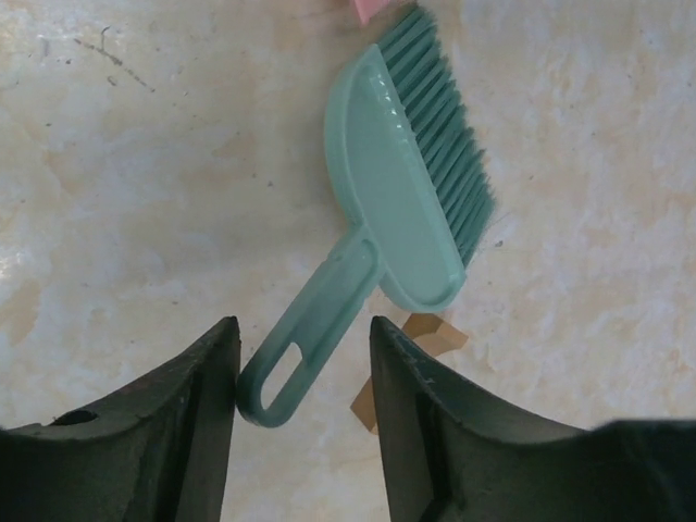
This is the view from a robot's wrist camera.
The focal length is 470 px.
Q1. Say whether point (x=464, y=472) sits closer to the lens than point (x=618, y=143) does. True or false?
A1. true

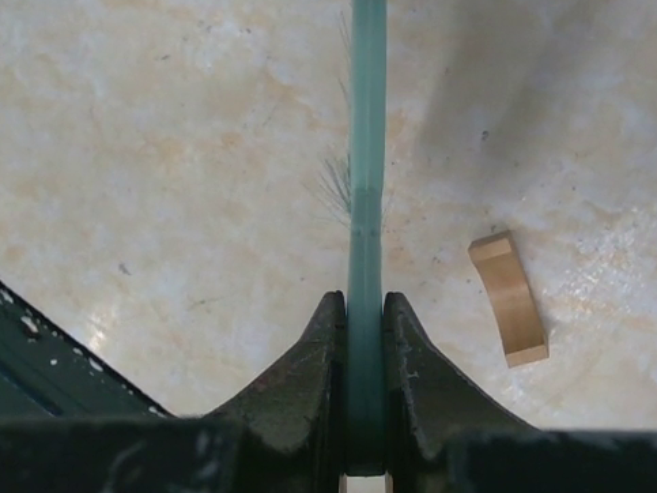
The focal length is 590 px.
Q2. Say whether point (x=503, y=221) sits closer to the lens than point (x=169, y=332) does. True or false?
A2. true

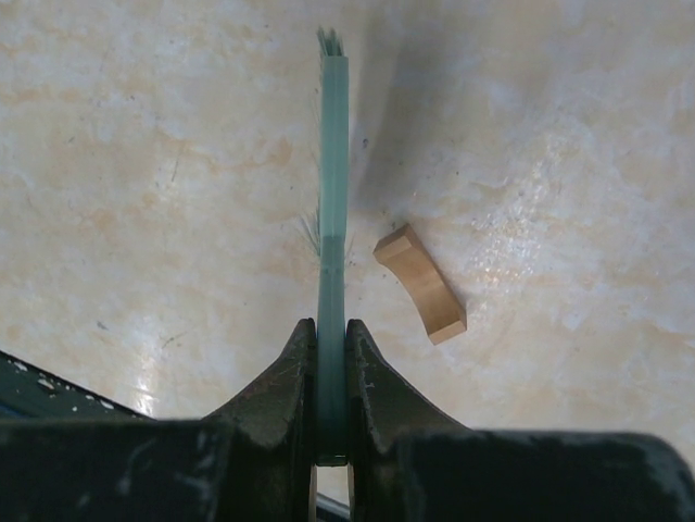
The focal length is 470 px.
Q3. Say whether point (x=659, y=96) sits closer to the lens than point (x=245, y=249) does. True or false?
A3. true

